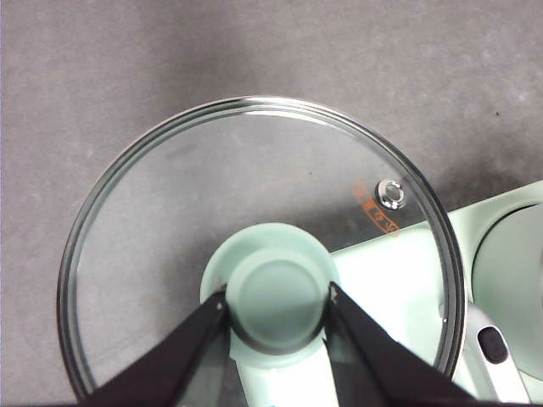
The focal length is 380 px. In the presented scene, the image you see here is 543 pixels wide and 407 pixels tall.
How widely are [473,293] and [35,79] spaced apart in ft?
1.53

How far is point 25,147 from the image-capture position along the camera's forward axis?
38.1 centimetres

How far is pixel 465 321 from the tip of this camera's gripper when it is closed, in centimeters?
7.8

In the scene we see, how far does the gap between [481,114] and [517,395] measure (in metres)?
0.29

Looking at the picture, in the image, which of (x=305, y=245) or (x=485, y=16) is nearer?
(x=305, y=245)

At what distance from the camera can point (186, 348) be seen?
84 millimetres

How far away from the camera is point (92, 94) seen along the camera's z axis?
1.303 feet

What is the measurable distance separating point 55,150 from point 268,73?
0.757ft

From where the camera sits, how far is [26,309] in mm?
353

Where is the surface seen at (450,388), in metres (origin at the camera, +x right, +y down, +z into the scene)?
(0.031, 0.033, 0.069)

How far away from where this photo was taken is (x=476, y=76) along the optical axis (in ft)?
1.44

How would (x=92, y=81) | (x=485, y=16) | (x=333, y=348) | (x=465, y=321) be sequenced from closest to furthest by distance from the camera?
(x=333, y=348) < (x=465, y=321) < (x=92, y=81) < (x=485, y=16)

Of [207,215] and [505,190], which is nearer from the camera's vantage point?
[207,215]

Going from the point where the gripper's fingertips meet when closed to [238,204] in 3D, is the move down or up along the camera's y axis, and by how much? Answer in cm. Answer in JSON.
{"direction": "up", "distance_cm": 2.9}

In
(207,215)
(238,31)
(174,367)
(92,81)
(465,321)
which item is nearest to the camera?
(174,367)

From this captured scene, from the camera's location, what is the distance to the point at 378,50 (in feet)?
1.43

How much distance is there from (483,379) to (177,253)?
10.45 inches

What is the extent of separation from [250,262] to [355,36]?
0.40 meters

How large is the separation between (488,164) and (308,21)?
25.3cm

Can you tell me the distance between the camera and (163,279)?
0.36 metres

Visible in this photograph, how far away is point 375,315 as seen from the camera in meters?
0.29

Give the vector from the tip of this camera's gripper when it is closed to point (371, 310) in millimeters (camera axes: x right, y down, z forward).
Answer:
(70, 52, 172)

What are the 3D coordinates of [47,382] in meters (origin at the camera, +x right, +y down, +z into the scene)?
(-0.205, 0.159, 0.343)

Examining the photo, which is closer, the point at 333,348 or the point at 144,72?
the point at 333,348

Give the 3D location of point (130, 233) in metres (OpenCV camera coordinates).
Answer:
(-0.142, 0.029, 0.372)

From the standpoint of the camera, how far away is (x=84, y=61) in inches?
15.88

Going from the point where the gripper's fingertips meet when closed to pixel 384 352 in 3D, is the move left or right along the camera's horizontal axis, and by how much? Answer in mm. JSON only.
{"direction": "right", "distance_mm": 21}
